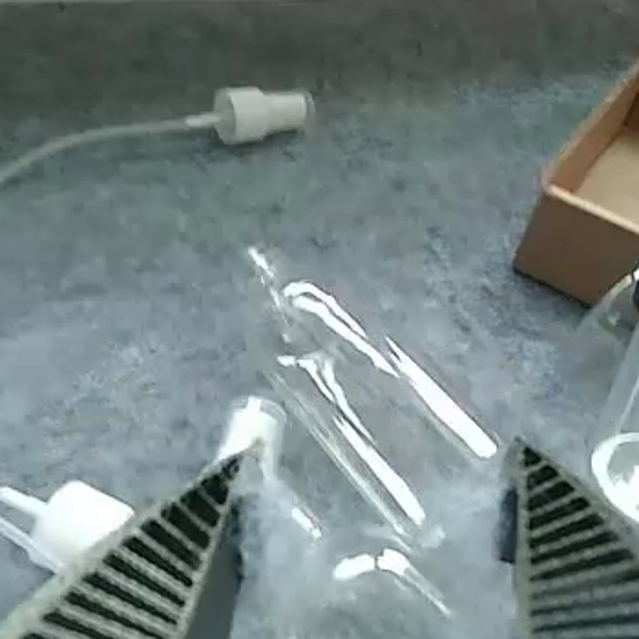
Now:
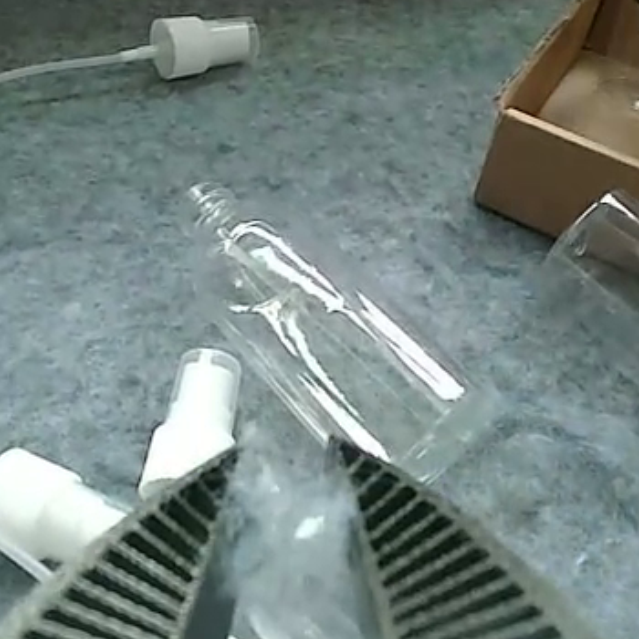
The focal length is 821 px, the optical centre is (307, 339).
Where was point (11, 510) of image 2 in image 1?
[70, 538]
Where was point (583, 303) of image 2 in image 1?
[614, 369]
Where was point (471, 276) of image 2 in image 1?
[507, 338]
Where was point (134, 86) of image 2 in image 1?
[196, 150]
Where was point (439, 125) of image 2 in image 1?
[480, 193]
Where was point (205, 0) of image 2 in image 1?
[265, 72]
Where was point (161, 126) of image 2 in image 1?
[219, 187]
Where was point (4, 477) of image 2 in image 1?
[64, 507]
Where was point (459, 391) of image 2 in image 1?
[491, 447]
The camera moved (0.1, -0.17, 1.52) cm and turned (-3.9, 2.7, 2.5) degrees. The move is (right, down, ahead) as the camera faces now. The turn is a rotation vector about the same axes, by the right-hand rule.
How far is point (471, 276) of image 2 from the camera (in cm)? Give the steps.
Same point in image 1: (507, 338)
Lens distortion: small
With the camera's turn undone = (507, 338) rotated by (3.9, -2.7, -2.5) degrees = (465, 274)
Parallax in x = 465 - 471 = -6 px, too small to triangulate
Estimated depth ≈ 28.7 cm
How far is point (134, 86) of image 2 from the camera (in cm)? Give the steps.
Same point in image 1: (196, 150)
Lens distortion: small
With the camera's turn undone = (196, 150) rotated by (3.9, -2.7, -2.5) degrees = (144, 94)
Parallax in x = 144 - 134 = 10 px
Pixels from centre = 144 - 307 = -163 px
Depth = (focal length * move right - pixels from centre * move ahead) / parallax = (821 * 0.1 - (-163) * 1.52) / 10 = (82.1 - (-247.76)) / 10 = 329.86 / 10 = 33.0 cm
